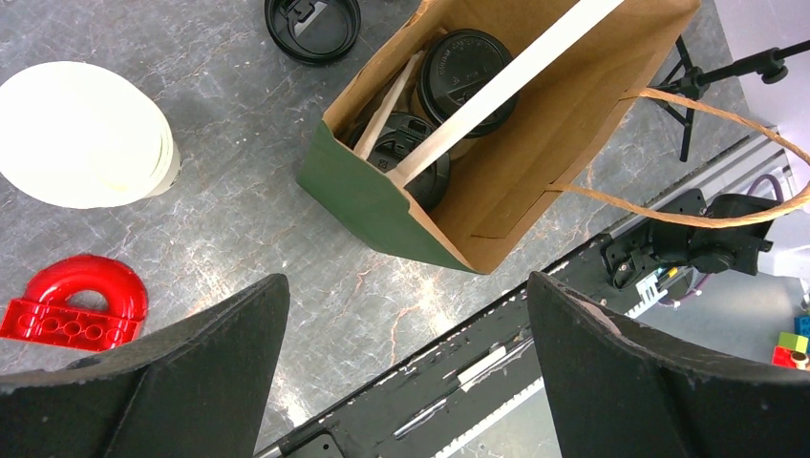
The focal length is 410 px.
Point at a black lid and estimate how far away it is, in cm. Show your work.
Pixel: (313, 26)
Opposite edges: (270, 32), (358, 32)
Size in the image = 358 - 270 = 88 px
Actual size ≈ 8.7 cm
Distance = focal length * actual size / size in the image = 410 * 8.7 / 88 = 40.5 cm
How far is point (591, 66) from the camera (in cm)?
31.2
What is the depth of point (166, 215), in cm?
39.3
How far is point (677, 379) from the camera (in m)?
0.07
